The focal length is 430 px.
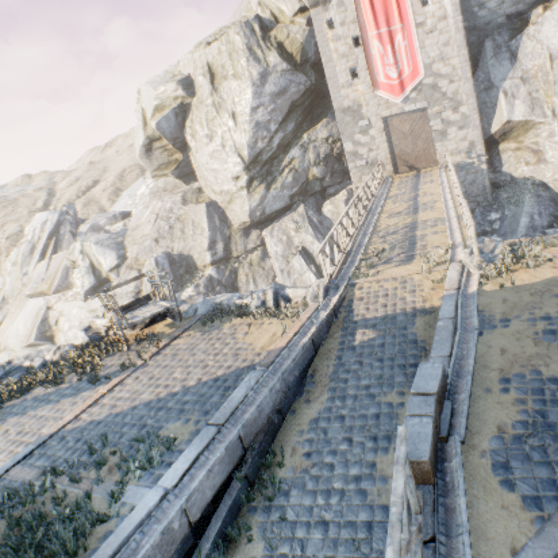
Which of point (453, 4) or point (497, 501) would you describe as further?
point (453, 4)

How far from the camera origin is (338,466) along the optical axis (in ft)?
26.4

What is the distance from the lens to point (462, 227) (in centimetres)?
1434

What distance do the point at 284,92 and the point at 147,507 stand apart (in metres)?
27.7

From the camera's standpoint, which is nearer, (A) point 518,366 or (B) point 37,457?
(A) point 518,366

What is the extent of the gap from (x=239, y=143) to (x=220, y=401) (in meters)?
24.5

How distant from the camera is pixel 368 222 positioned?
18380mm

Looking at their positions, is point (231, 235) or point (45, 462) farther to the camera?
point (231, 235)

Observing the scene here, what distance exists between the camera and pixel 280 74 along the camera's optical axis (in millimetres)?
28889

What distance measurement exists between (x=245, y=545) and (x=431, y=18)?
90.9ft

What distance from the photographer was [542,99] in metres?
23.4

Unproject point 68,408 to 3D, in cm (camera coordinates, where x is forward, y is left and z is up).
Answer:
(1112, 478, -288)

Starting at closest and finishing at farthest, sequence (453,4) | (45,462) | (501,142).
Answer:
1. (45,462)
2. (453,4)
3. (501,142)

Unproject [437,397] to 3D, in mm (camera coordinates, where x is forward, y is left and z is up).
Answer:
(6584, -2405, -1750)

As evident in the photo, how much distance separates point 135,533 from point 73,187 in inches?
2521

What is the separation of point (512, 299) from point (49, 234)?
41.6 metres

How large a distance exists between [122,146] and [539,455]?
83.7 metres

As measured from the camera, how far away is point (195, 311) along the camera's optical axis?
14516 millimetres

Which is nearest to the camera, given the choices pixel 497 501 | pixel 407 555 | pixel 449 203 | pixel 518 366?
pixel 407 555

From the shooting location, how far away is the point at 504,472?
5616 mm

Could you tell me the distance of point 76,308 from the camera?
3666cm

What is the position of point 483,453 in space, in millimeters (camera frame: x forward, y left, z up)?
(5983, -2798, -2330)

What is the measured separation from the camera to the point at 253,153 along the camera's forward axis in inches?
1193
